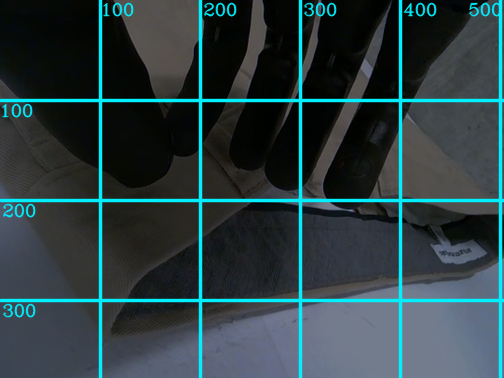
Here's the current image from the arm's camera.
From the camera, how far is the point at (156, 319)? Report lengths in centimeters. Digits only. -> 10.9
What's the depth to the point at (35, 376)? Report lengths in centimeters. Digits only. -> 8.3
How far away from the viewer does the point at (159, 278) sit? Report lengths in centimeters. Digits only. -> 11.9
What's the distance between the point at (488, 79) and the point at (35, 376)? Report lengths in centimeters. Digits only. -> 66.1
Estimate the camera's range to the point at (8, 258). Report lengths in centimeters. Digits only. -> 9.3
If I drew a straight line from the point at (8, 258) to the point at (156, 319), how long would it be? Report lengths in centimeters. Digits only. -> 4.5
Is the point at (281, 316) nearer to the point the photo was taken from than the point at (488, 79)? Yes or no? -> yes
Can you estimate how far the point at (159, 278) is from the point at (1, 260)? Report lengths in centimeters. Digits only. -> 4.5
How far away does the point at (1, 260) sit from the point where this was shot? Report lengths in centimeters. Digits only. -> 9.2
